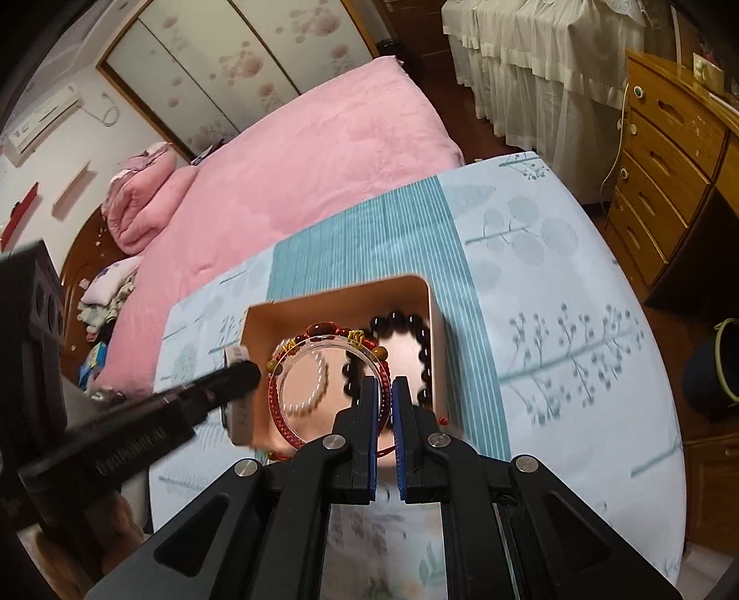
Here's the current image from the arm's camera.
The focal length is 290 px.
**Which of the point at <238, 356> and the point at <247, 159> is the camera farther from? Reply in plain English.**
Looks like the point at <247, 159>.

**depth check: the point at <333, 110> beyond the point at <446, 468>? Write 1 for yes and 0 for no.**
1

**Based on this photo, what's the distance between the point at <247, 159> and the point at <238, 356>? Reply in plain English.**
Roughly 124.7 cm in a straight line.

